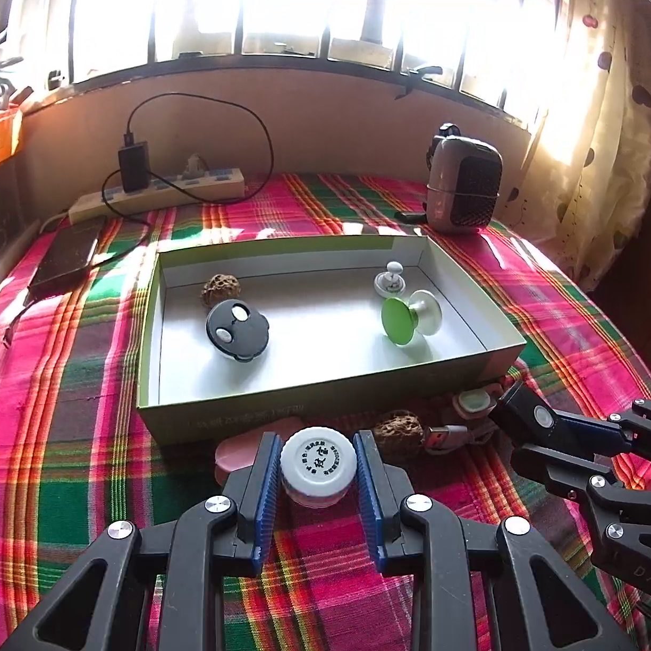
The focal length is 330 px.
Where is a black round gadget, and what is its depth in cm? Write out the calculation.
Position in the image: (237, 328)
Edges: (209, 313), (266, 345)
Span in pixels = √((266 − 209)² + (345 − 313)²) = 65 px
Actual span ≈ 4.1 cm
Depth = focal length × actual span / span in pixels = 330 × 4.1 / 65 = 20.8 cm
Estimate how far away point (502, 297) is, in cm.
29.6
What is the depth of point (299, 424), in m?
0.16
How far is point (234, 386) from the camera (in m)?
0.19
